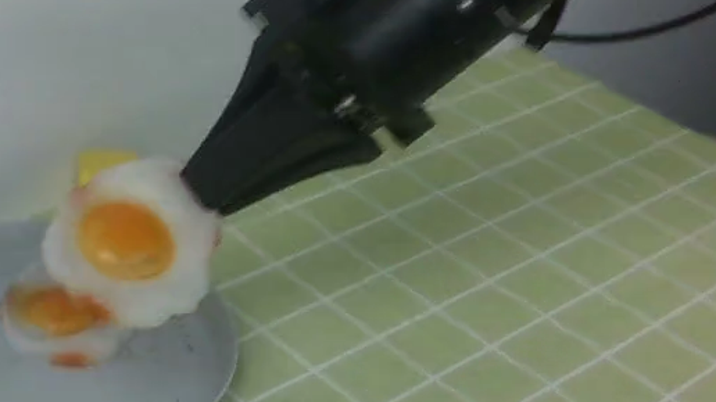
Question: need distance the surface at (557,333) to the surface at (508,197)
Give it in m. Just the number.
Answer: 0.167

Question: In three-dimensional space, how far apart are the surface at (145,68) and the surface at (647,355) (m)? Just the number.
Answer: 0.341

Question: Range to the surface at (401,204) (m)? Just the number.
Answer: 0.874

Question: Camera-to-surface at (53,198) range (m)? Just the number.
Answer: 0.740

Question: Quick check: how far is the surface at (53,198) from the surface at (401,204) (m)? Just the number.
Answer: 0.250

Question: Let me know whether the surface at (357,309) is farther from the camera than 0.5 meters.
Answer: yes

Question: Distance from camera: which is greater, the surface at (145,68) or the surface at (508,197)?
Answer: surface at (508,197)

